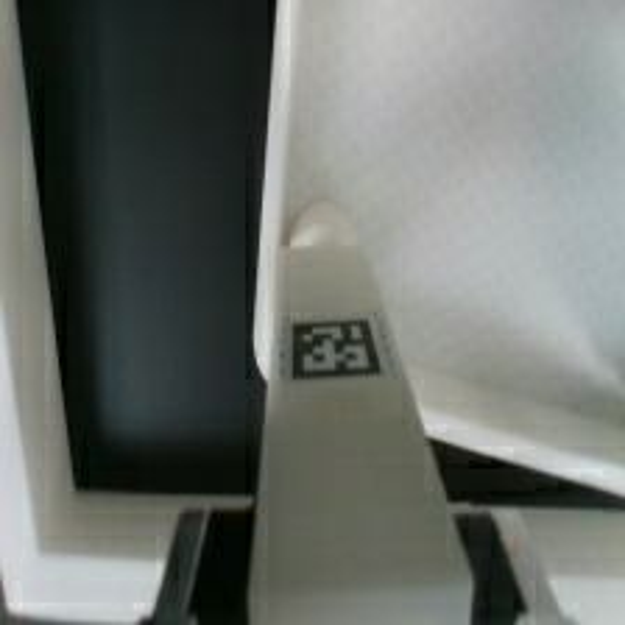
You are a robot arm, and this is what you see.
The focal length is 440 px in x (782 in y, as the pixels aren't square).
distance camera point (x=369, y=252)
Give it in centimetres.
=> It's about 20 cm away.
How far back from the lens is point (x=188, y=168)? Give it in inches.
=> Depth: 8 in.
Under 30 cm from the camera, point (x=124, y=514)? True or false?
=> true
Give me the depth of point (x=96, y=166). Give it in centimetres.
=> Point (x=96, y=166) sits about 20 cm away.
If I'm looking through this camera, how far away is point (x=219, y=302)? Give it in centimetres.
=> That's 21 cm.
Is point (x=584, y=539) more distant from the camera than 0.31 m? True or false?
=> false
